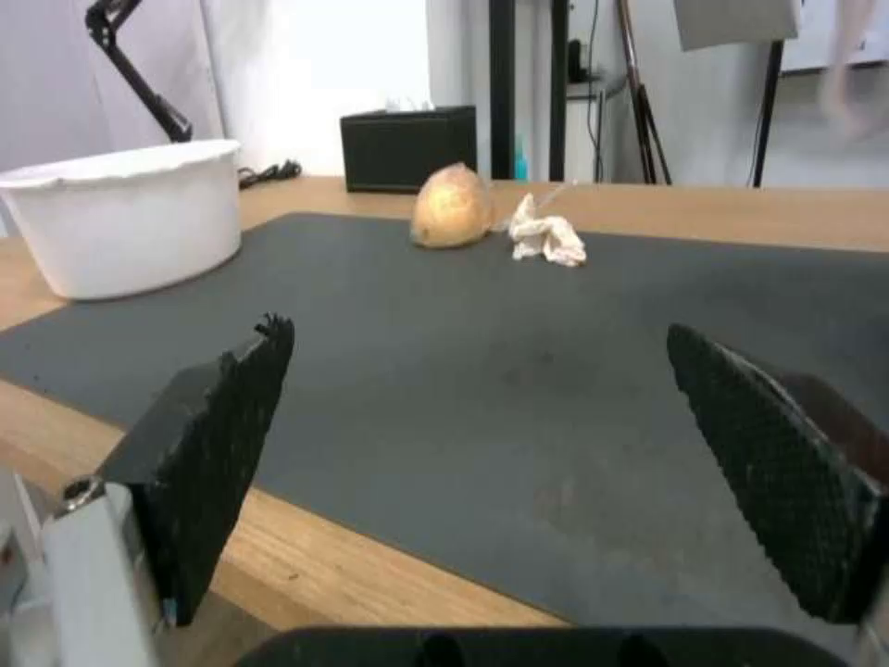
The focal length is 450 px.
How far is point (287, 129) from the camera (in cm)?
97.8
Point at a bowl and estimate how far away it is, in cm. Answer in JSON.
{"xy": [126, 213], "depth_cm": 41.6}
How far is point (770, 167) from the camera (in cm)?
244.2
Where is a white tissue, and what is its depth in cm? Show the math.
Location: (545, 238)
Edges: (510, 218), (577, 265)
Size in pixels = sqrt((577 - 510)^2 + (265 - 218)^2) = 82 px
Actual size ≈ 8.3 cm
Depth = focal length * actual size / size in pixels = 450 * 8.3 / 82 = 45.5 cm
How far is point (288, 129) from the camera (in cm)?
97.6
